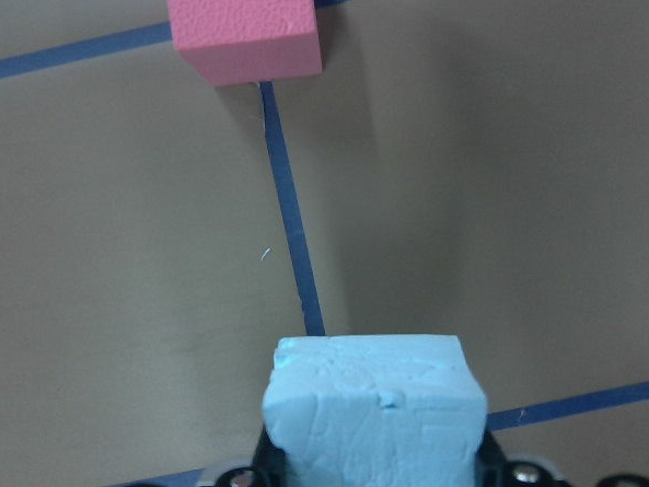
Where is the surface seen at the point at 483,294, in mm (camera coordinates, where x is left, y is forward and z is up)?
(-85, 271, -28)

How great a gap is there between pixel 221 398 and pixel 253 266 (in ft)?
0.24

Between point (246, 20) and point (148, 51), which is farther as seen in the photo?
point (148, 51)

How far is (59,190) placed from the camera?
27.6 cm

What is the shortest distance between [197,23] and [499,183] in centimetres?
16.7

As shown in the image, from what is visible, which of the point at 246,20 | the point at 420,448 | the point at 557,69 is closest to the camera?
the point at 420,448

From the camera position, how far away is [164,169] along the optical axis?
273 millimetres

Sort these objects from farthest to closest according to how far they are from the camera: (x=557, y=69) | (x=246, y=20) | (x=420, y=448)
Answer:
(x=557, y=69)
(x=246, y=20)
(x=420, y=448)

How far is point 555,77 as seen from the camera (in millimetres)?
264

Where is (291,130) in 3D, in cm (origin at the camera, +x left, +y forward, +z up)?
(1.7, 27.0, 6.0)

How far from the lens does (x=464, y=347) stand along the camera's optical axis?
0.893ft

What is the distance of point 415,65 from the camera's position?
267mm

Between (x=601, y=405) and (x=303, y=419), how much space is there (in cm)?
21.4

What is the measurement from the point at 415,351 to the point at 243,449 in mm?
169

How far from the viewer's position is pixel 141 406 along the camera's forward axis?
0.916 feet

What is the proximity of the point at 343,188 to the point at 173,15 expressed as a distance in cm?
11.4

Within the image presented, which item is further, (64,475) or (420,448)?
(64,475)

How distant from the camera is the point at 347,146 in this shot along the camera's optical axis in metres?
0.27

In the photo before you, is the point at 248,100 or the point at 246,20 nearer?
the point at 246,20

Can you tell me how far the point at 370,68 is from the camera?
10.53 inches

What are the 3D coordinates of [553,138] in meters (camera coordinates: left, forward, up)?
(-0.120, 0.266, 0.055)

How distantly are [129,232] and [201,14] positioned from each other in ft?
0.40

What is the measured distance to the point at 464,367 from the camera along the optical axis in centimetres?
14.0
